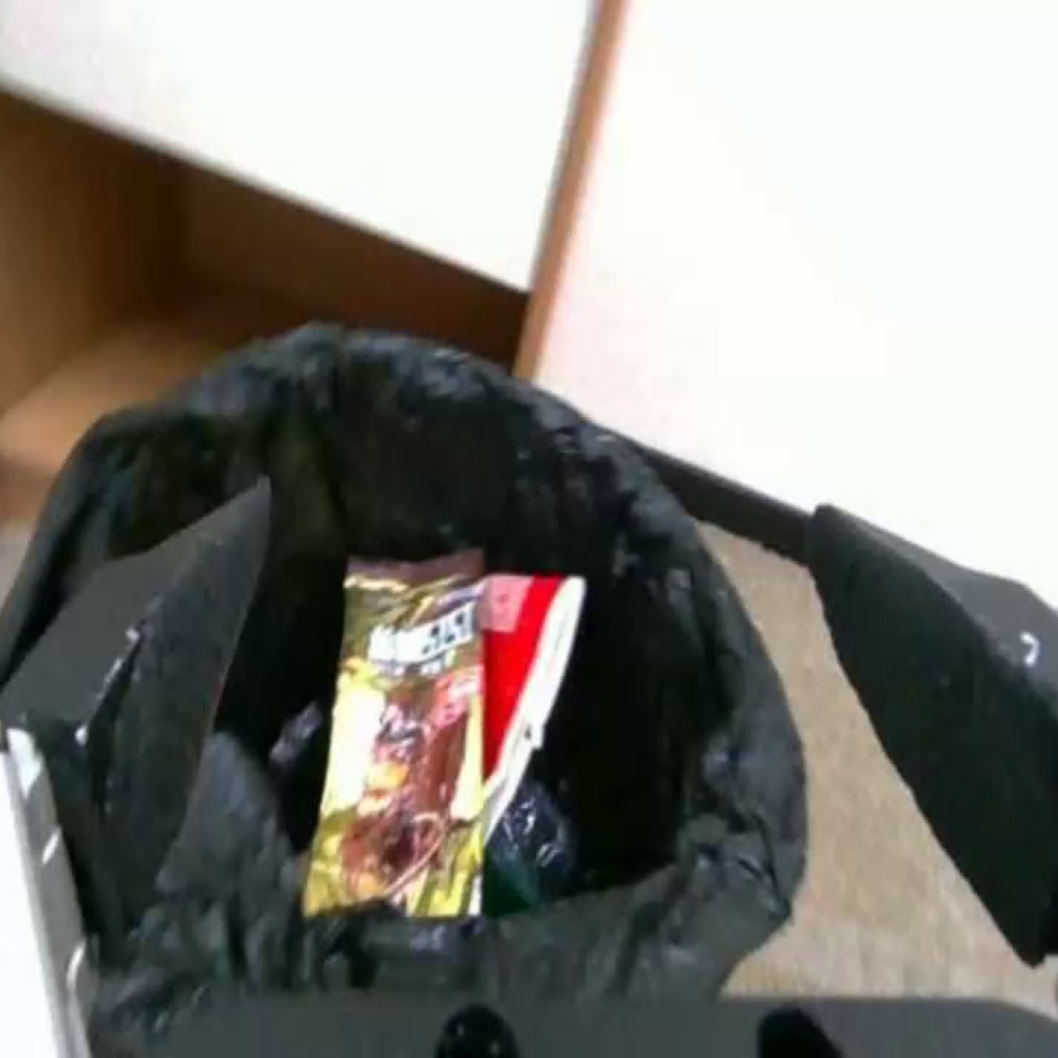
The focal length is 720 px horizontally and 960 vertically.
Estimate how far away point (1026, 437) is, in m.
0.734
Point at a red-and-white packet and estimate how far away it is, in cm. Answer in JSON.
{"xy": [531, 648], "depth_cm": 34.9}
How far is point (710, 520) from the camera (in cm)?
83.3
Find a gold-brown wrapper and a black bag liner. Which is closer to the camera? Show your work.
Gold-brown wrapper: at (403, 750), depth ≈ 33.9 cm
Black bag liner: at (720, 648), depth ≈ 27.6 cm
Comparison: 27.6 < 33.9
Closer to the camera: black bag liner
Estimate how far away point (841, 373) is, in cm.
73.9
